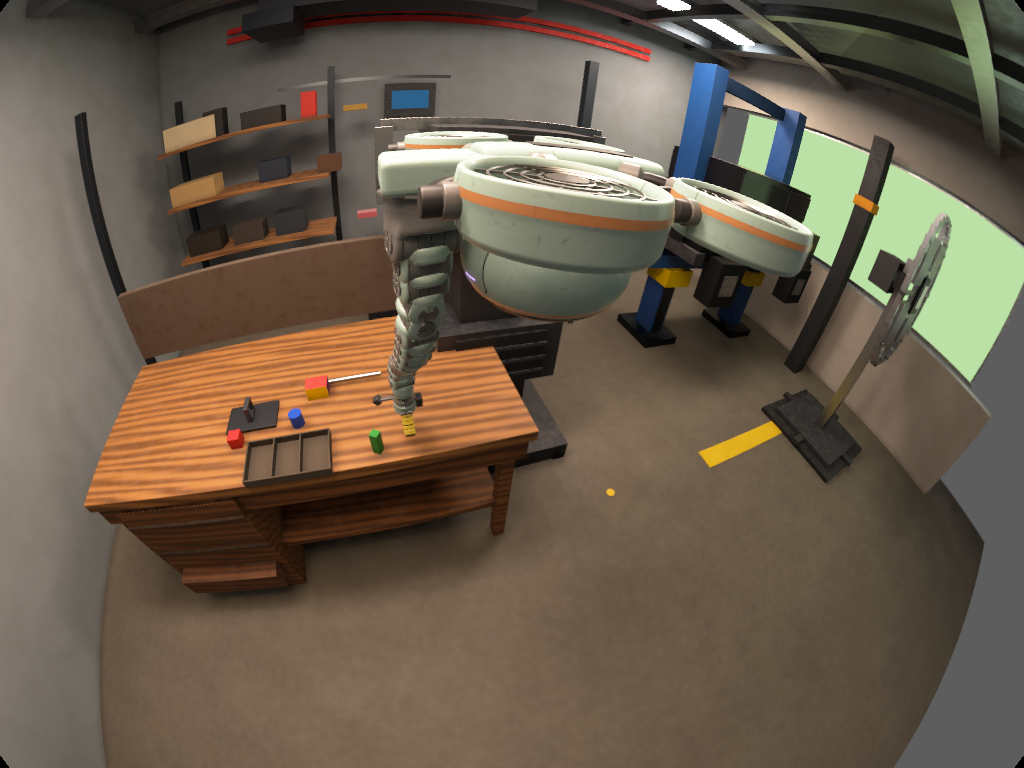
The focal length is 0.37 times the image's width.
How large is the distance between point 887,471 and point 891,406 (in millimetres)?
691

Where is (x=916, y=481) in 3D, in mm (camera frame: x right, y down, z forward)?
(4150, 1000, 2220)

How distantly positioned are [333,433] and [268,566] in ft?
2.539

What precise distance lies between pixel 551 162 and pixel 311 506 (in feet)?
5.710

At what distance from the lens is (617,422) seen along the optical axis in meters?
2.641

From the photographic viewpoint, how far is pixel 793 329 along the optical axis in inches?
144.58

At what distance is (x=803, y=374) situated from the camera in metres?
3.420

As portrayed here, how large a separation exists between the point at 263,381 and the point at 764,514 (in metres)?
2.977

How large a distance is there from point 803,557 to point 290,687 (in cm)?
299.7

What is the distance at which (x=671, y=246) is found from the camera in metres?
2.613

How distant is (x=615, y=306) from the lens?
13.069 ft

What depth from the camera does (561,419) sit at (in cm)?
261.9

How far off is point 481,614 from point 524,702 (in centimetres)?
48.0

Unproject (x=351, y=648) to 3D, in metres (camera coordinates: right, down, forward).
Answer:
(-0.738, 1.217, 1.351)

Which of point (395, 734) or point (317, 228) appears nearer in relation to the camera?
point (395, 734)

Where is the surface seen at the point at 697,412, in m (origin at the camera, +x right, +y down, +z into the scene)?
(1.480, 0.227, 2.793)

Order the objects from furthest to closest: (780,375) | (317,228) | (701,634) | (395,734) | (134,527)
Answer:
(780,375) > (317,228) > (701,634) > (395,734) > (134,527)

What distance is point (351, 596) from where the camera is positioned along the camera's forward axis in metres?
1.551

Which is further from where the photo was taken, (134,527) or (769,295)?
(769,295)

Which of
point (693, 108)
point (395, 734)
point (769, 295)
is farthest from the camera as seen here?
point (769, 295)

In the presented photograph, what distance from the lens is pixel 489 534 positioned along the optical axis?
1917mm

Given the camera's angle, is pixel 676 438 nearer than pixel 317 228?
Yes

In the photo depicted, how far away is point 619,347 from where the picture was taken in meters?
3.375
